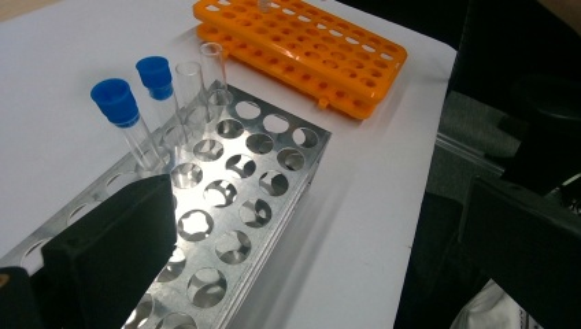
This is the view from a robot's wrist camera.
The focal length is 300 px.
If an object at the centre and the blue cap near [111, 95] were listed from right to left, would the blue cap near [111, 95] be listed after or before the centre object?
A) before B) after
B)
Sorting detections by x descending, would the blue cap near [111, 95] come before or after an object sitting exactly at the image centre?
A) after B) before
A)
